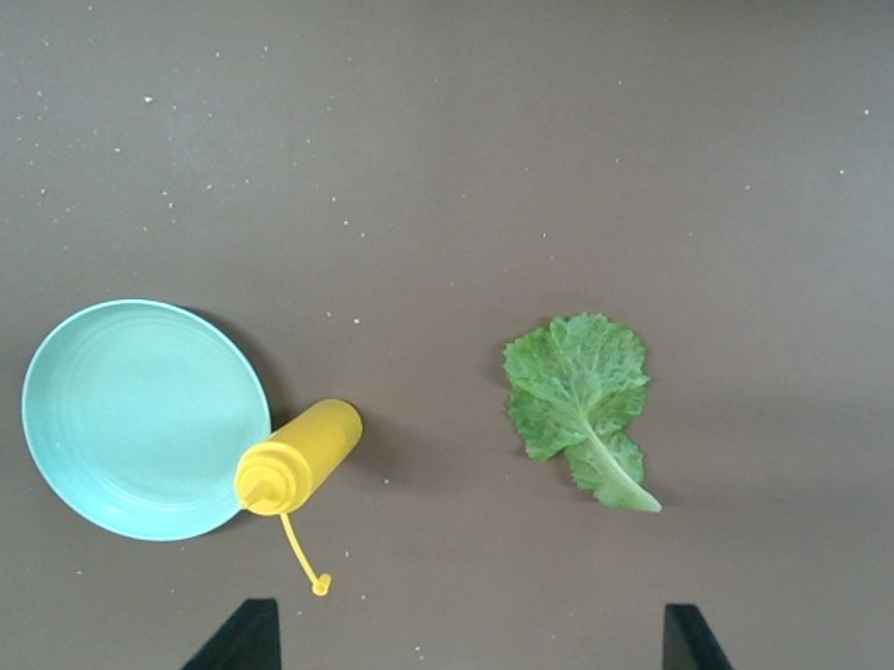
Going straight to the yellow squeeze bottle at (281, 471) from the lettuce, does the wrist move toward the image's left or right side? Left
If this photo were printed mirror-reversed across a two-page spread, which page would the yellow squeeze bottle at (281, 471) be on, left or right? Right
